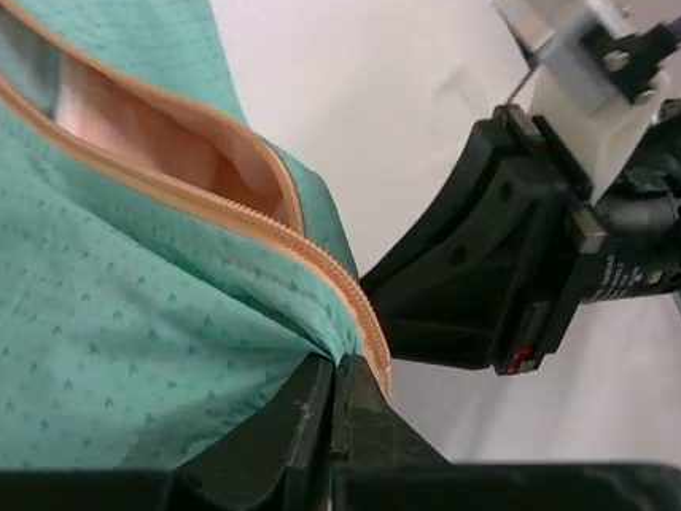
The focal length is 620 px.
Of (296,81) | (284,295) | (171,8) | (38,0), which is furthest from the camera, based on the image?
(296,81)

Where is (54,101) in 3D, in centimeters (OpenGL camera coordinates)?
(-10.2, 5.5, -23.3)

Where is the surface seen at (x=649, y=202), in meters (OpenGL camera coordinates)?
(0.123, 0.021, -0.247)

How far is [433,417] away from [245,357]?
0.827ft

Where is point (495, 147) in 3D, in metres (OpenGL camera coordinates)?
(0.061, 0.042, -0.249)

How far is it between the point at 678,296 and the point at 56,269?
0.809 m

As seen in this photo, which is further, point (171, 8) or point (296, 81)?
point (296, 81)

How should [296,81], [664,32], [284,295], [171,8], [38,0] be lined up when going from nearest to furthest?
[284,295] < [664,32] < [38,0] < [171,8] < [296,81]

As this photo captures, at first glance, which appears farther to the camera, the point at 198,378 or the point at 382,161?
the point at 382,161

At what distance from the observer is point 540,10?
20.5 centimetres

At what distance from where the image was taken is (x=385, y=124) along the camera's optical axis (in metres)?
0.416

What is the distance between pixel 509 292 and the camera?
26.1cm

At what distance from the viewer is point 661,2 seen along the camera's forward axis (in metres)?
0.604

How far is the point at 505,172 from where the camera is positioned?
0.786 feet

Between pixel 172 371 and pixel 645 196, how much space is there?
0.634 feet

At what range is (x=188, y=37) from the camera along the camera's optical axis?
300 millimetres

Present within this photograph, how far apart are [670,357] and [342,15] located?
1.850 feet

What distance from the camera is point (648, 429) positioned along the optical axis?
24.48 inches

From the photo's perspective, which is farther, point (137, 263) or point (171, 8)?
point (171, 8)

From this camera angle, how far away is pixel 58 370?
0.516 ft

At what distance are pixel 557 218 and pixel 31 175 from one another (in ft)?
0.591

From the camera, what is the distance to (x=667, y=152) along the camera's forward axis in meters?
0.262

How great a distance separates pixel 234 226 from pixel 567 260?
0.144 m
